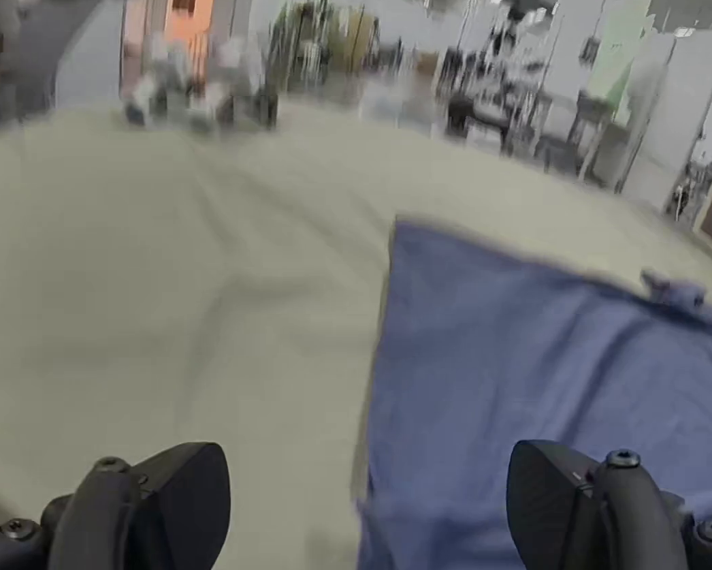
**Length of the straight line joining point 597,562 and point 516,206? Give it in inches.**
27.1 inches

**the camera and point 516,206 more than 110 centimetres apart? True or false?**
False

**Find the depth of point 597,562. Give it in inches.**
2.1 inches

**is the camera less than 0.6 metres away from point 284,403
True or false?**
True

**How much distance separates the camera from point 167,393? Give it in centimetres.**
23.4 centimetres

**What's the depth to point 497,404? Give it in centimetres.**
27.2 centimetres

